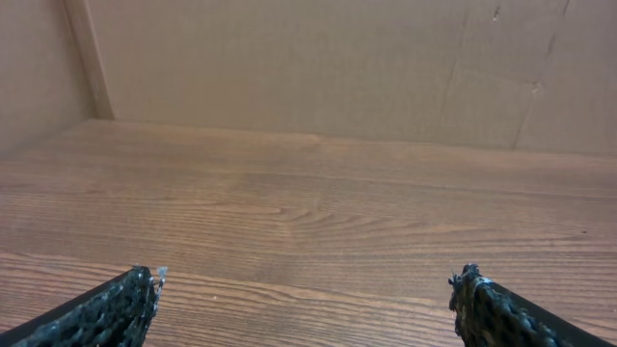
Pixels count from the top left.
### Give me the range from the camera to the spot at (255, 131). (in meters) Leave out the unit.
0.630

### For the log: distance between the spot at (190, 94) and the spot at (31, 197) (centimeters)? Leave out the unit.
31.2

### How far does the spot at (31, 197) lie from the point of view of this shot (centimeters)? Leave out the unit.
41.9

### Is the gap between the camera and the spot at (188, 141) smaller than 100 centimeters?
yes

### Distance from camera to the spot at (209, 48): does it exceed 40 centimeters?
yes

